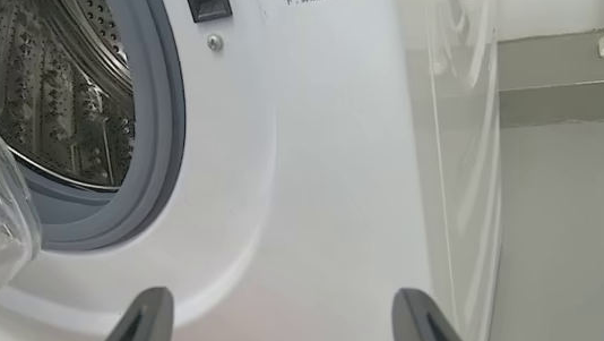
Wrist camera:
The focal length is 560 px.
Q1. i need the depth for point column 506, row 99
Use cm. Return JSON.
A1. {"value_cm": 104.0}

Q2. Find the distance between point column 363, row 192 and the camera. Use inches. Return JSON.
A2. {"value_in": 12.0}

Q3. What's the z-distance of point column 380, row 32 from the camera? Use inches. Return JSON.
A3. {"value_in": 10.1}

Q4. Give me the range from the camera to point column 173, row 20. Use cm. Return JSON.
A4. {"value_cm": 31.0}

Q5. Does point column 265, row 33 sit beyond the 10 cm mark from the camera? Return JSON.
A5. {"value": true}

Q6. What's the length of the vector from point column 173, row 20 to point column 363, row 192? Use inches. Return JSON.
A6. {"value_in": 5.6}

